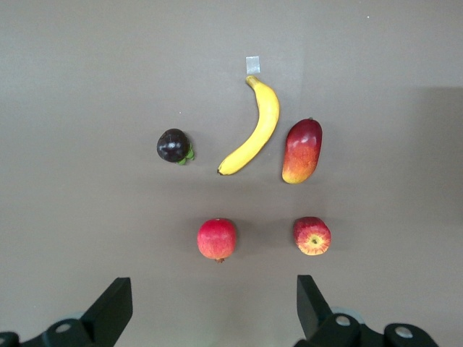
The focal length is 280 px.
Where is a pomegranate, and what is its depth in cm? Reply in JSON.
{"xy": [218, 233], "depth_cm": 52.3}
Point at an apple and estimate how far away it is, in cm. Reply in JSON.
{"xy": [311, 231], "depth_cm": 51.2}
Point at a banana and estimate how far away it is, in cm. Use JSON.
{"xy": [243, 155], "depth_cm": 51.6}
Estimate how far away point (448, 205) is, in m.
0.543
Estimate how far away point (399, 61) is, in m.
0.497
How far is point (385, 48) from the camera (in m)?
0.495
